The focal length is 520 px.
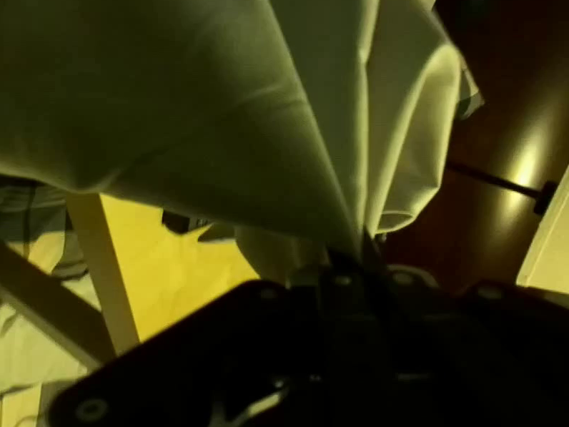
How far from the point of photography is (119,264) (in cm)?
37.9

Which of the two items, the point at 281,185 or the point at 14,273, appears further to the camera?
the point at 14,273

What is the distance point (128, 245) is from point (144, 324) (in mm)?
90

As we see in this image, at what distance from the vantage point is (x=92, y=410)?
0.274 ft

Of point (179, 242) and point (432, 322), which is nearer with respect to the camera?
point (432, 322)

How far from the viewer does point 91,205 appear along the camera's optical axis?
0.350 metres

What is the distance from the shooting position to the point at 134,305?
16.33 inches

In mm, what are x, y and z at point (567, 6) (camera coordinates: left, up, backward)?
(-759, 561, -1474)

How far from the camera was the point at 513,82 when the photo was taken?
5.047 feet

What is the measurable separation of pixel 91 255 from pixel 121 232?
42 mm

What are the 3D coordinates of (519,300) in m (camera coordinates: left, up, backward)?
(-0.052, -0.019, -0.122)

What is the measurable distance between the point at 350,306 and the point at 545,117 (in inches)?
62.22

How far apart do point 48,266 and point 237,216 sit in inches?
28.32

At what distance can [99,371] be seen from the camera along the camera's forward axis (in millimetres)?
93

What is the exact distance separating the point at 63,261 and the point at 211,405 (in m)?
0.776

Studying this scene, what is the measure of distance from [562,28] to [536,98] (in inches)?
7.56

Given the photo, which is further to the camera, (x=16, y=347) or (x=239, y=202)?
(x=16, y=347)

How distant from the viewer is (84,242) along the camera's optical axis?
0.384 meters

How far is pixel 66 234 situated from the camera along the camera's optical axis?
782 millimetres

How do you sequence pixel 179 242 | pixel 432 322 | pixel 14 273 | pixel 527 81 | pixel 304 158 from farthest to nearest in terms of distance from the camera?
pixel 527 81 > pixel 14 273 > pixel 179 242 > pixel 304 158 > pixel 432 322

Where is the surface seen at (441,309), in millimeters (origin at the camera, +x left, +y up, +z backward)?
(-33, -20, -115)

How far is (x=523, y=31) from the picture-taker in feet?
5.008

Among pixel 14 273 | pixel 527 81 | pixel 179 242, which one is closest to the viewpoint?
pixel 179 242
